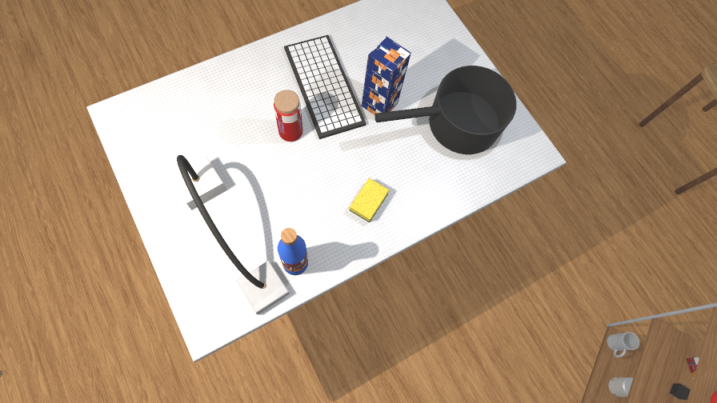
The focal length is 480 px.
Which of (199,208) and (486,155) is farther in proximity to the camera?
(486,155)

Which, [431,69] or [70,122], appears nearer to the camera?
[431,69]

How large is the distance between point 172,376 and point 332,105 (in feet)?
4.287

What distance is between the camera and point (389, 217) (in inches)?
46.79

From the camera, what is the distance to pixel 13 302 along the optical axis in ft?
6.365

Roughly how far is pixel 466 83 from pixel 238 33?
5.209 feet

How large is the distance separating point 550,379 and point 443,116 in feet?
4.496

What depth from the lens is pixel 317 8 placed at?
2.561 m

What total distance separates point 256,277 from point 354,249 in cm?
24.0

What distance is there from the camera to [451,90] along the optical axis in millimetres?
1312

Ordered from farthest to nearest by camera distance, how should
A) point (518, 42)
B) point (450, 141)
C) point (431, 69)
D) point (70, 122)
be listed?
point (518, 42) > point (70, 122) > point (431, 69) > point (450, 141)

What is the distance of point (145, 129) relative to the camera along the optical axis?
4.027ft

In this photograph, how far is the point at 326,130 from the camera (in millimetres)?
1242

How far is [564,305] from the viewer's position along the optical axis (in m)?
2.087

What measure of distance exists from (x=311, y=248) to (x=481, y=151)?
1.684ft

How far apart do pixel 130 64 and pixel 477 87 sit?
6.025 feet

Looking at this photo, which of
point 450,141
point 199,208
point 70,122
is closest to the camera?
point 199,208

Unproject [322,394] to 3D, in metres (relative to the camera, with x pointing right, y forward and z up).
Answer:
(-0.144, 1.897, -0.766)

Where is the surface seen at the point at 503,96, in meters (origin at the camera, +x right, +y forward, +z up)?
(0.379, 1.250, 0.275)

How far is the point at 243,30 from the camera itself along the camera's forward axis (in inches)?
97.61

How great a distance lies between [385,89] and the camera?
1.157 metres

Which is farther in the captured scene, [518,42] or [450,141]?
[518,42]

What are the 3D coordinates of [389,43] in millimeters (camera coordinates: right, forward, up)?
(71, 1105, 365)
